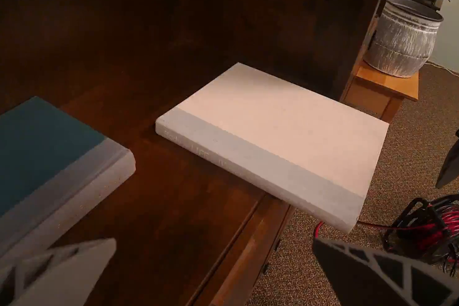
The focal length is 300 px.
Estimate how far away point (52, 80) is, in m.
0.354
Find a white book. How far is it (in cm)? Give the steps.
Pixel: (297, 143)
Edges: (192, 95), (371, 179)
Size in the image = √((371 - 192)² + (179 - 95)²) = 198 px
Physical size ≈ 23.5 cm
Distance from the camera = focal length · physical size / size in the image = 300 · 23.5 / 198 = 35.6 cm
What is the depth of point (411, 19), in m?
1.053
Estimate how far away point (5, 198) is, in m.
0.242
